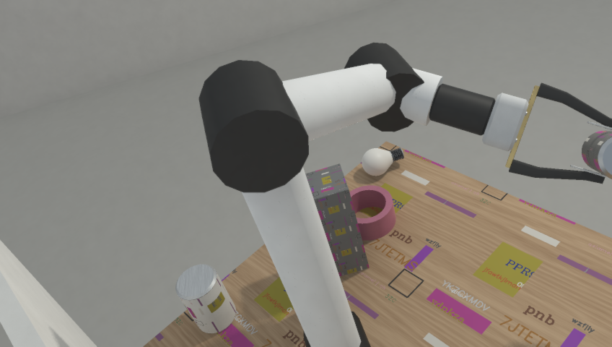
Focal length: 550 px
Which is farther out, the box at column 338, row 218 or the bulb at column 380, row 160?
In this photo, of the box at column 338, row 218 and the bulb at column 380, row 160, the more distant one is the bulb.

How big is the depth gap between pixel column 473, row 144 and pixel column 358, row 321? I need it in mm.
Pixel column 473, row 144 sits deeper in the scene than pixel column 358, row 321, by 1649 mm.

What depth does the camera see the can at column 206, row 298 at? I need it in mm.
From where the picture was taken, the can at column 206, row 298 is about 909 mm away.

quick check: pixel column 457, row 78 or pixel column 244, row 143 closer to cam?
In the comparison between pixel column 457, row 78 and pixel column 244, row 143, the closer to the camera is pixel column 244, row 143.

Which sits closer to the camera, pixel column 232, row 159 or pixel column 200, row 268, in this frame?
Comparing pixel column 232, row 159 and pixel column 200, row 268, the smaller distance from the camera belongs to pixel column 232, row 159.

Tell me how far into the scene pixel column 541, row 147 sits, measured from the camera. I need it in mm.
The distance between the camera and pixel column 541, row 147 comes out to 2315 mm.

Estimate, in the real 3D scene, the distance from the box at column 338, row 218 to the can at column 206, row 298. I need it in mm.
The box at column 338, row 218 and the can at column 206, row 298 are 256 mm apart.

